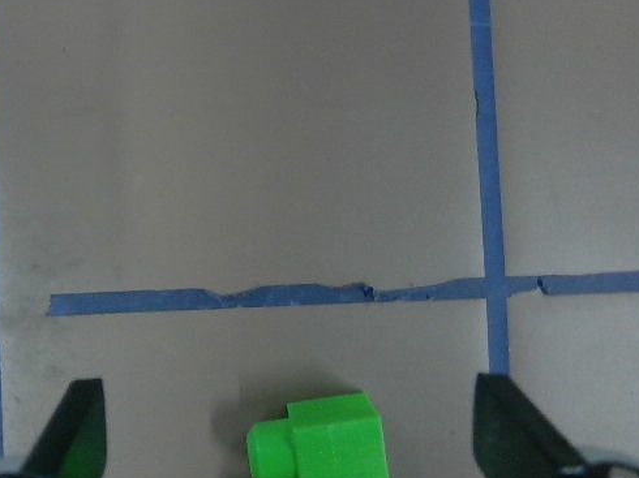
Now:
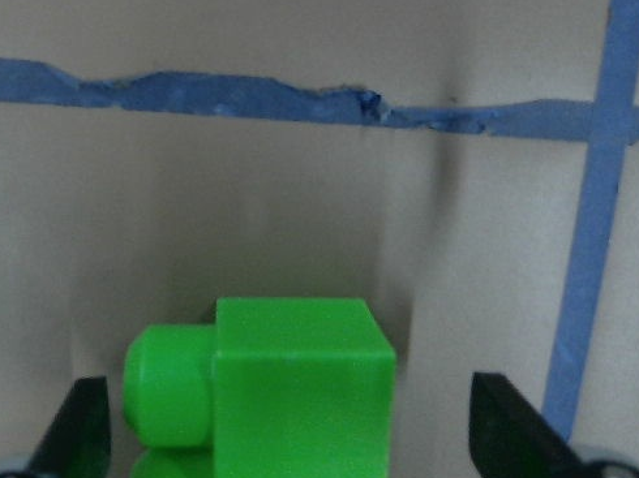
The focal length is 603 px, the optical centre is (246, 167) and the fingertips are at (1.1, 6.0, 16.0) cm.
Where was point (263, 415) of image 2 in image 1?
[324, 460]
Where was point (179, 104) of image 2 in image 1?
[271, 302]
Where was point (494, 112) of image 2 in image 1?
[434, 288]
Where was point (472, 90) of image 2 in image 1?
[420, 278]
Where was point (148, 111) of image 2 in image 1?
[255, 307]
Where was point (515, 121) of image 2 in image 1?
[445, 291]
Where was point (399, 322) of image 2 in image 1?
[388, 403]
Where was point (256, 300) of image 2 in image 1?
[313, 401]
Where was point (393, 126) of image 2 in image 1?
[381, 301]
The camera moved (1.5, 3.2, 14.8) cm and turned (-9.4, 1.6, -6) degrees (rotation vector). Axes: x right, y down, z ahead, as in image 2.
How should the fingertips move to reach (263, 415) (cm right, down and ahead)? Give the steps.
Same point in image 1: (324, 460)
Lens distortion: small
Without the rotation = (324, 460) rotated by (9.4, -1.6, 6) degrees = (279, 351)
Disparity in y = 351 - 415 = -64 px
Pixels from centre = 351 - 167 = 184 px
Depth = (focal length · move down - pixels from centre · move ahead) / disparity = (603 · 3.2 - 184 · 14.8) / (-64) = (1929.6 - 2723.2) / (-64) = -793.6 / (-64) = 12.4 cm
Right of the camera = (x - centre x) · depth / focal length = (263 - 246) · 12.4 / 603 = 0.3 cm
Down from the camera = (y - centre y) · depth / focal length = (415 - 167) · 12.4 / 603 = 5.1 cm
From the fingertips = (right, down, depth) - fingertips = (0.3, 5.1, 12.4) - (1.1, 6.0, 16.0) = (-0.8, -0.9, -3.6) cm
Between the fingers? maybe
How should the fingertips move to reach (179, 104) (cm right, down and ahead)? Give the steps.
Same point in image 1: (271, 302)
Lens distortion: small
Without the rotation = (271, 302) rotated by (9.4, -1.6, 6) degrees = (245, 202)
Disparity in y = 202 - 104 = 98 px
Pixels from centre = 202 - 167 = 35 px
Depth = (focal length · move down - pixels from centre · move ahead) / disparity = (603 · 3.2 - 35 · 14.8) / 98 = (1929.6 - 518) / 98 = 1411.6 / 98 = 14.4 cm
Right of the camera = (x - centre x) · depth / focal length = (179 - 246) · 14.4 / 603 = -1.6 cm
Down from the camera = (y - centre y) · depth / focal length = (104 - 167) · 14.4 / 603 = -1.5 cm
From the fingertips = (right, down, depth) - fingertips = (-1.6, -1.5, 14.4) - (1.1, 6.0, 16.0) = (-2.7, -7.5, -1.6) cm
Between the fingers? no
